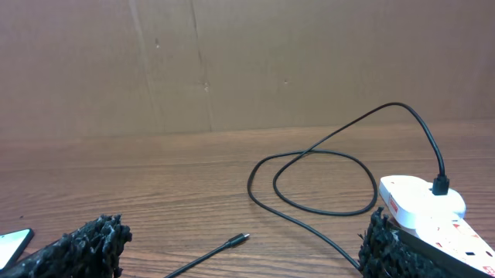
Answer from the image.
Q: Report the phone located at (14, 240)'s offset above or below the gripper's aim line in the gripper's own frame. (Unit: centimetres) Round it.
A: down 21 centimetres
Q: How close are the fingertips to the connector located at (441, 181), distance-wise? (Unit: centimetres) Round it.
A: ~29 centimetres
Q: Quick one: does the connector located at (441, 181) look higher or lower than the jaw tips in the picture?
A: higher
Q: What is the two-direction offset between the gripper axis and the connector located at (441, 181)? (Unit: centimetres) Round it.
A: right 22 centimetres, down 9 centimetres
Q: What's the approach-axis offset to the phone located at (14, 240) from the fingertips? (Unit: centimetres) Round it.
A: ~19 centimetres
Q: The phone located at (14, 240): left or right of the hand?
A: left
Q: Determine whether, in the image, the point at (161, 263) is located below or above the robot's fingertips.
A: below
